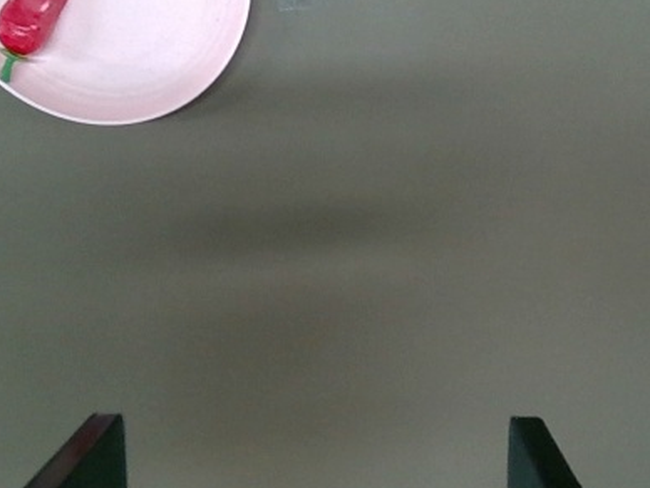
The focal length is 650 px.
> what's the side-to-side gap from the fingers to the red chili @ (29, 14)
I need it in m. Reply in plain English.
Roughly 0.205 metres to the left for the red chili @ (29, 14).
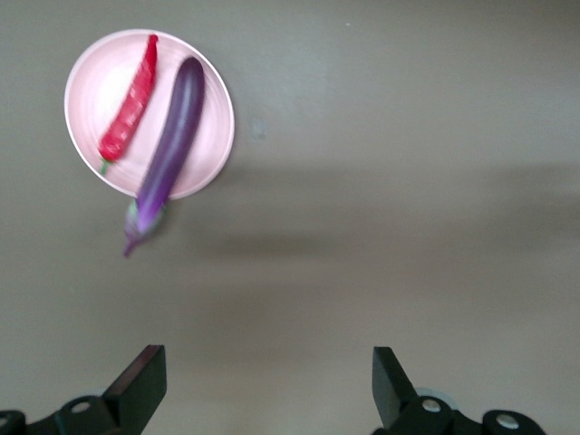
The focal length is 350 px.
> what's the side-to-side gap from the fingers to the red chili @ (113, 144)
I need it in m. Reply in plain English.
Roughly 0.211 metres to the left for the red chili.
